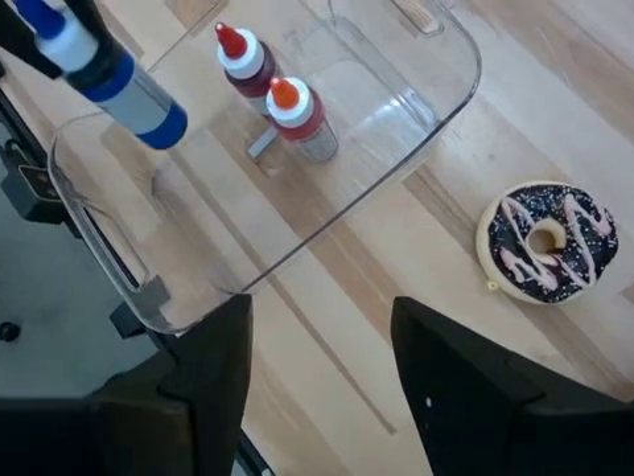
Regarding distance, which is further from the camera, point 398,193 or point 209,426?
point 398,193

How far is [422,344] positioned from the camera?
0.089 meters

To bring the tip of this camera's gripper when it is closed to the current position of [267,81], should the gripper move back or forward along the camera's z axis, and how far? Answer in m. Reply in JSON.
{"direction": "forward", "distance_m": 0.184}

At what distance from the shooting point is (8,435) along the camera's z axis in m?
0.034

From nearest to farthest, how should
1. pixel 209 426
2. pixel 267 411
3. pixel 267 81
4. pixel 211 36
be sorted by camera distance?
pixel 209 426 < pixel 267 81 < pixel 267 411 < pixel 211 36

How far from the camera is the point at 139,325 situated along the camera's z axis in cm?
37.5

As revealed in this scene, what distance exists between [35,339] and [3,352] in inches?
5.70

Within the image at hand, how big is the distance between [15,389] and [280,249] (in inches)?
59.29

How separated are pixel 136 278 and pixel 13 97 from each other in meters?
0.241

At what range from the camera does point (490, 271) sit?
0.310m

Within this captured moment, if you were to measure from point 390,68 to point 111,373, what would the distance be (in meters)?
1.313

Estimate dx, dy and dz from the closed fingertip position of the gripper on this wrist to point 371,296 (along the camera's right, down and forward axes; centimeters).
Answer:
(4.1, 2.7, 23.5)

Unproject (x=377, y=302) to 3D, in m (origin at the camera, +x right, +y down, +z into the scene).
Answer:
(0.047, 0.050, 0.343)

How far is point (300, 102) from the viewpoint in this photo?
255mm

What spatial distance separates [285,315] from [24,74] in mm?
369

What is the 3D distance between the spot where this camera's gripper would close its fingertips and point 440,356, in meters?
0.035

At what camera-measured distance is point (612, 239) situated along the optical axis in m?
0.290

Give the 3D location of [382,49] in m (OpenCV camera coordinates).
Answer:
(0.052, -0.153, 0.354)

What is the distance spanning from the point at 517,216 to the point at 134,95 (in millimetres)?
254

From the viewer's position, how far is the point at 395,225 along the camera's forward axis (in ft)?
1.128

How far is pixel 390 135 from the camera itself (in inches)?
13.74

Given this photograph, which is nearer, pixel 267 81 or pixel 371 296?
pixel 267 81

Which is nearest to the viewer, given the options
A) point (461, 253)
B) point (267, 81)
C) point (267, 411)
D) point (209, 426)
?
point (209, 426)

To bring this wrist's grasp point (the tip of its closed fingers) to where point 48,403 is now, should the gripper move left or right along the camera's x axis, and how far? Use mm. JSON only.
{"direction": "left", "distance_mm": 24}

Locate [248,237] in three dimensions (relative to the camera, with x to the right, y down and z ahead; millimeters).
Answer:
(-59, -1, 366)

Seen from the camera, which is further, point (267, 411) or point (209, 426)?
point (267, 411)

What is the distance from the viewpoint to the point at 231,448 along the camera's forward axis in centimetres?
8.4
